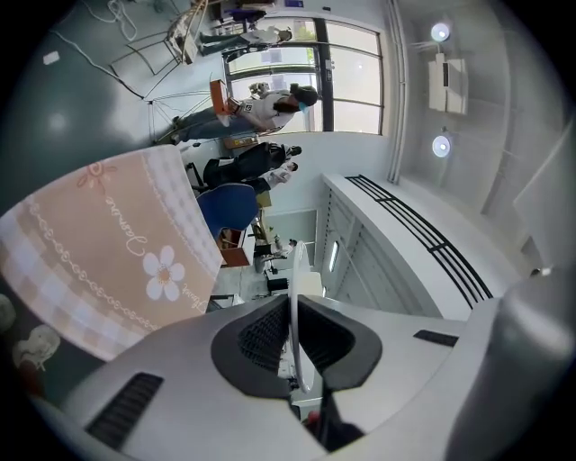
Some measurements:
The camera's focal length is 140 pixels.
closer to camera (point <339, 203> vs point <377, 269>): point <377, 269>
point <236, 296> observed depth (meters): 1.20
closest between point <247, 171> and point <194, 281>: point <194, 281>
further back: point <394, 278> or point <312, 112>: point <312, 112>
